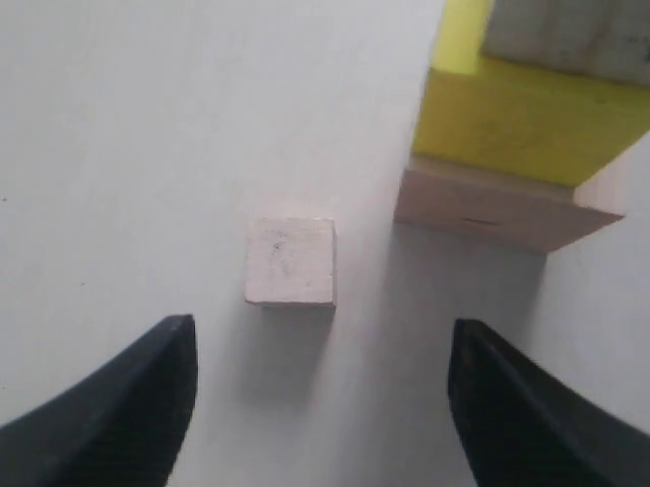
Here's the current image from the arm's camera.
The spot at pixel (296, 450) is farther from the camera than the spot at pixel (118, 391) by 16.1 centimeters.
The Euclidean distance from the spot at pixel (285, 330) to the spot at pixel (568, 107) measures 17.3 centimeters.
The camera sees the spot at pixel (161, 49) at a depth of 30.6 centimeters.
